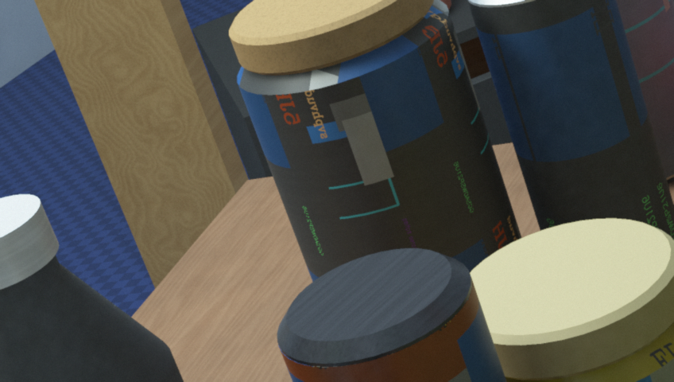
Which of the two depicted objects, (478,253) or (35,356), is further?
(478,253)

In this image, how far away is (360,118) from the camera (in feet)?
2.025

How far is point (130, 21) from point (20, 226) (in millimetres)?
2250

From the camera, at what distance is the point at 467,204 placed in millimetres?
642

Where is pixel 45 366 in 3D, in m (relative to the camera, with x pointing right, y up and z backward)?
(-0.075, -0.045, -0.450)

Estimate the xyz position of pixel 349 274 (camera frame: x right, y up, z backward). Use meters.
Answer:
(0.003, -0.022, -0.466)

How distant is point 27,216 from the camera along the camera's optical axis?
45.0cm

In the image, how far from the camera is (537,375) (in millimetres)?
482

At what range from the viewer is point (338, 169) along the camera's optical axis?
0.627m

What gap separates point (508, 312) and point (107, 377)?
0.379 ft

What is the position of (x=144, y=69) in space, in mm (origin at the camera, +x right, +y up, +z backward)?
(-298, 187, -2702)

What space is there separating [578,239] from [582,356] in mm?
53

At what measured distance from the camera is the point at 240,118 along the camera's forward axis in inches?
60.03

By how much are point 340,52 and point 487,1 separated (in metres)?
0.066

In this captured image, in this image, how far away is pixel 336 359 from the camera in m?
0.433

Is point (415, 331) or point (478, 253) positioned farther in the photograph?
point (478, 253)

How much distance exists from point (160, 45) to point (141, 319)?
1.885 m

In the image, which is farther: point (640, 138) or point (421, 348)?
point (640, 138)

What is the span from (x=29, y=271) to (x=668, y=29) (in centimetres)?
37.8

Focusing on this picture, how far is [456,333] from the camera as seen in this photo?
0.437m

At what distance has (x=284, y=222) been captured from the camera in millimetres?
861
